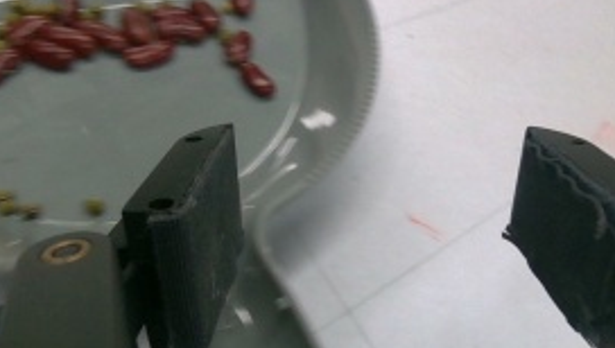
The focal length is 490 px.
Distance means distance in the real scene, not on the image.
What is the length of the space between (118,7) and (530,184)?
0.159 metres

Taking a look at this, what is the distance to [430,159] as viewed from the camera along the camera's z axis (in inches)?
7.07

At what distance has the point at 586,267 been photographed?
3.10 inches

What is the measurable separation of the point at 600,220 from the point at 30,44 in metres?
0.175

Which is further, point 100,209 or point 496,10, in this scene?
point 496,10

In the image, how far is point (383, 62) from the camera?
20.1 cm

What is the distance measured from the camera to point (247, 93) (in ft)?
0.595

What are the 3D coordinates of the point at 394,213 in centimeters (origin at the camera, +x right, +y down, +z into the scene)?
(3.0, 1.4, 16.5)

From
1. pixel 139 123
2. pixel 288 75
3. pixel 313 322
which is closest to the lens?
pixel 313 322

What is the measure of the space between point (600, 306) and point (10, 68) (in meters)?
0.178

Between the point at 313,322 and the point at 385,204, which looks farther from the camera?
the point at 385,204

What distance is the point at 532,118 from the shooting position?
0.658 ft

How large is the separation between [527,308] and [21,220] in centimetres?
15.6

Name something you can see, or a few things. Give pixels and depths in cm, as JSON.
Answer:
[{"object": "dustpan", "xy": [96, 107], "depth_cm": 16.6}]

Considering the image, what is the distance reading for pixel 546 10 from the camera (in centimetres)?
24.1

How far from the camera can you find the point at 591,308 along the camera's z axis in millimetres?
76

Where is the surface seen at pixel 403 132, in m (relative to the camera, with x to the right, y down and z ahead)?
(0.037, -0.016, 0.184)

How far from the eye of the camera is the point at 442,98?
19.7cm
